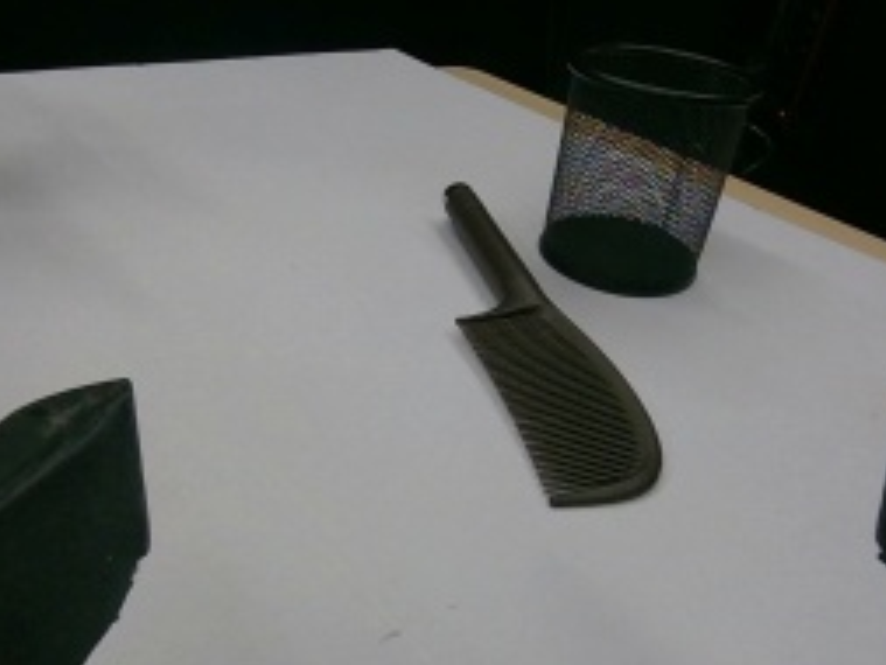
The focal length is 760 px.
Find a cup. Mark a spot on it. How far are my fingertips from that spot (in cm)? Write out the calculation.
Where the fingertips would meet: pixel (507, 403), depth ≈ 11.2 cm
Cup: pixel (656, 99), depth ≈ 31.7 cm
Ahead = object depth - fingertip depth = 31.7 - 11.2 = 20.5 cm
Right of the fingertips ≈ 7.9 cm
Down from the fingertips ≈ -11.5 cm
Straight-line distance = sqrt(ahead^2 + right^2 + down^2) = sqrt(20.5^2 + 7.9^2 + (-11.5)^2) = 24.8 cm
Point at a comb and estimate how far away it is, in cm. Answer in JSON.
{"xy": [586, 425], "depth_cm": 27.4}
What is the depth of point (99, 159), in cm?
43.7
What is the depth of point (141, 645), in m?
0.19
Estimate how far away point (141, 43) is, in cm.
118.8
